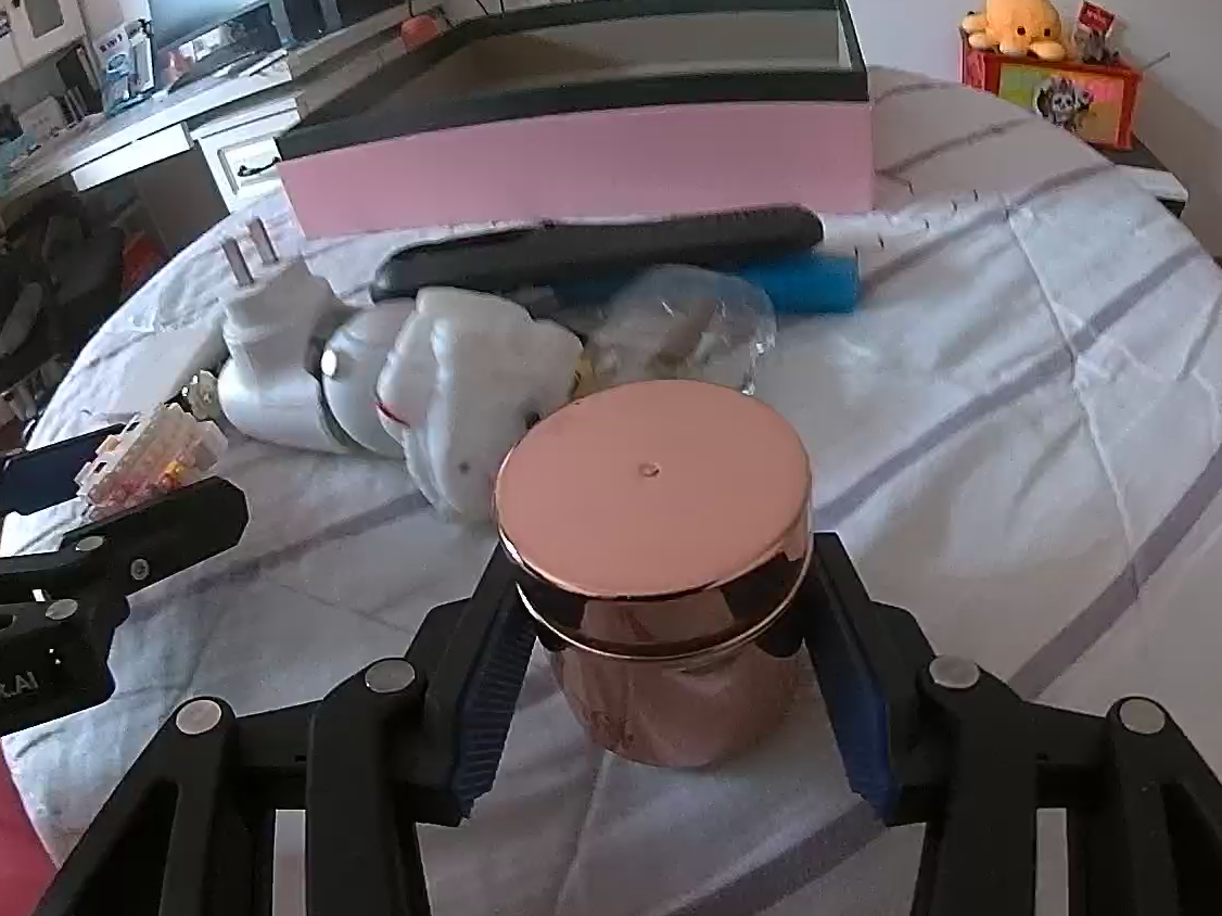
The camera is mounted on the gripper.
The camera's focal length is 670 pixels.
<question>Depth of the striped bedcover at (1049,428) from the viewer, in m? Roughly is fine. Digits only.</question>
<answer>0.15</answer>
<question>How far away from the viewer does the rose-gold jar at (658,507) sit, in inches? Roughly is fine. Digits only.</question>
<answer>4</answer>
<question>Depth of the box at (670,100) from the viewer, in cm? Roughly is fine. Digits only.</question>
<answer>24</answer>
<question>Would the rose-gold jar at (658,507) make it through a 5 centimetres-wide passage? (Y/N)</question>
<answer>Y</answer>
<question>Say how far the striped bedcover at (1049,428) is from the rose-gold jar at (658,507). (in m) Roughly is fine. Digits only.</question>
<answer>0.12</answer>
